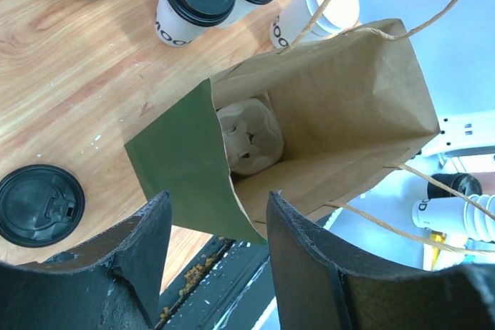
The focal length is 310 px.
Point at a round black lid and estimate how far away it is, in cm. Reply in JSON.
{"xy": [38, 200], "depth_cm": 34.9}
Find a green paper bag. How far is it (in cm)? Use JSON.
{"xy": [342, 88], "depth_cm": 34.3}
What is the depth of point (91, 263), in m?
0.067
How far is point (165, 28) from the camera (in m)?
0.415
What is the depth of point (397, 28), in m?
0.267
